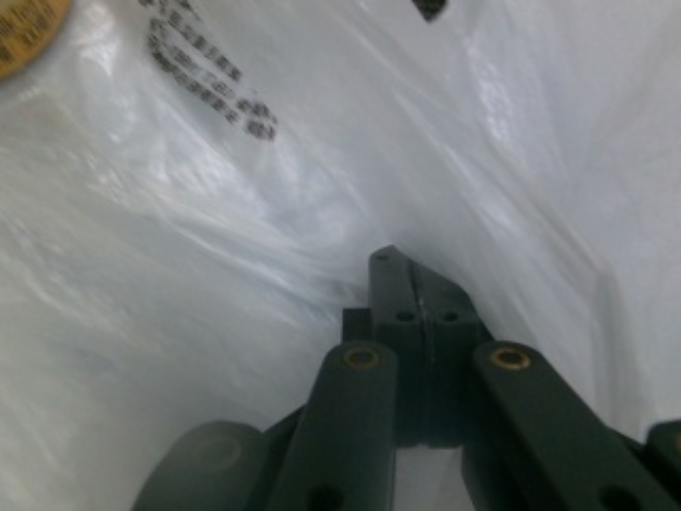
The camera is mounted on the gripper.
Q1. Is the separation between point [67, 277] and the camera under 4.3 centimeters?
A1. no

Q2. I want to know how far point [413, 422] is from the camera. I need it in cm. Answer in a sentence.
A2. The camera is separated from point [413, 422] by 7.8 centimeters.

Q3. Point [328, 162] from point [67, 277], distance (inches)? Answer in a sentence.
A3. A straight line from point [328, 162] to point [67, 277] would be 2.5 inches long.

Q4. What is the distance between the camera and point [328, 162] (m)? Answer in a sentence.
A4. Point [328, 162] appears at a camera distance of 0.118 meters.

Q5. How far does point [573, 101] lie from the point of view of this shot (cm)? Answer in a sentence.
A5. In camera coordinates, point [573, 101] has a depth of 14.3 centimeters.

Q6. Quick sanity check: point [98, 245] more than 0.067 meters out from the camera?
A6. yes

